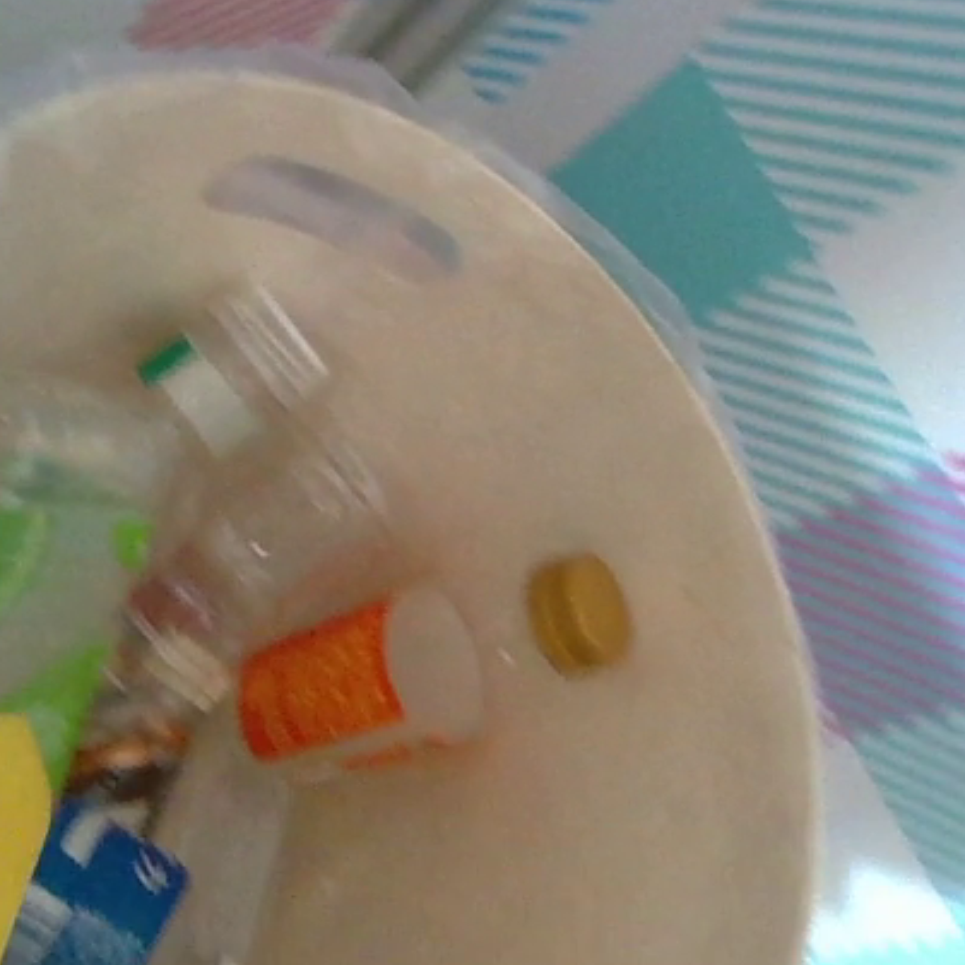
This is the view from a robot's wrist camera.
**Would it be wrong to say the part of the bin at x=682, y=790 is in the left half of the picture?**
Yes.

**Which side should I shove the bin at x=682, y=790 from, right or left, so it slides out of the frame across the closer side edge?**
Left.

